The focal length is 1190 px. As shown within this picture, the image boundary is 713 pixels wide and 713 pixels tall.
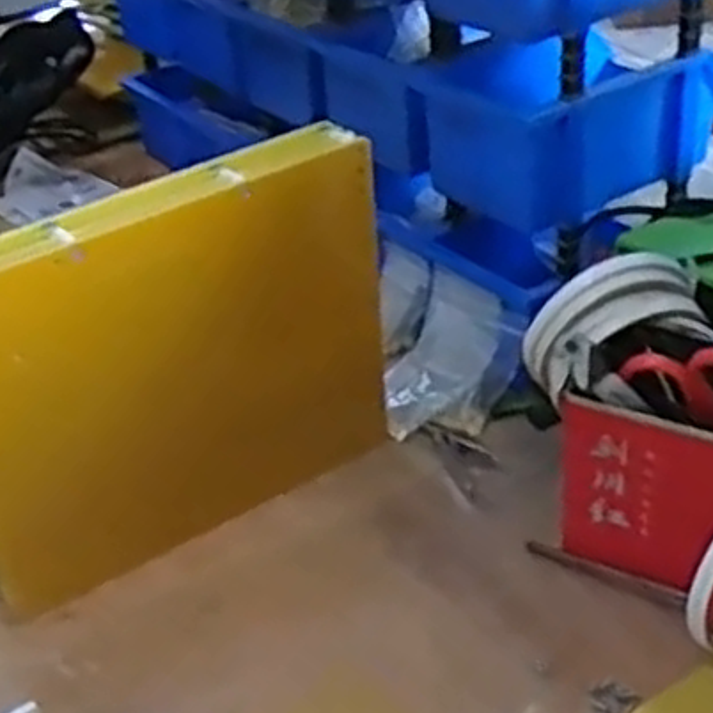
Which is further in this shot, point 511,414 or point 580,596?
point 511,414

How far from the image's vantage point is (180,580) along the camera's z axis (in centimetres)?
61.9

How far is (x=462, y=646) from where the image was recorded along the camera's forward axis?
1.887 feet

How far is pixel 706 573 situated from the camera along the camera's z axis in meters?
0.521

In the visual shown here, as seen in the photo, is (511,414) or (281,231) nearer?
(281,231)

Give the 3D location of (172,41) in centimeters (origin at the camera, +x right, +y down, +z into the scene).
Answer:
(-15.5, -26.6, 100.1)

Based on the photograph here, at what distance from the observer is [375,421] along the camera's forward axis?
2.322 feet

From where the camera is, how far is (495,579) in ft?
2.004

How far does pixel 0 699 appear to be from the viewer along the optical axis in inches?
21.84

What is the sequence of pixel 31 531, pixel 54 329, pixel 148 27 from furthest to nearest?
pixel 148 27 → pixel 31 531 → pixel 54 329

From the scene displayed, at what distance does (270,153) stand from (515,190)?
147 millimetres

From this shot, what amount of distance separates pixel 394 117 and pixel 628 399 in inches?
10.83

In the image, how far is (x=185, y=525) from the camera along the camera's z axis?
67.0 cm

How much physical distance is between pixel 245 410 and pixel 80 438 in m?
0.098

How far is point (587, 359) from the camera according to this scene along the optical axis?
0.551 meters

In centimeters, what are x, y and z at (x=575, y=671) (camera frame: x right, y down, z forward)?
(10.1, 14.6, 55.3)

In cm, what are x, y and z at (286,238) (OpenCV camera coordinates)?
(-3.7, -6.1, 61.8)

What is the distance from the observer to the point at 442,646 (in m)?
0.575

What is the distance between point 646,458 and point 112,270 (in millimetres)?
266

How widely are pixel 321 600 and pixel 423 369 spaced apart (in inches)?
7.79

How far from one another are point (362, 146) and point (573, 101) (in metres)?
0.121

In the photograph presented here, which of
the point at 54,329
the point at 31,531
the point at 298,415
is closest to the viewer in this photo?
the point at 54,329
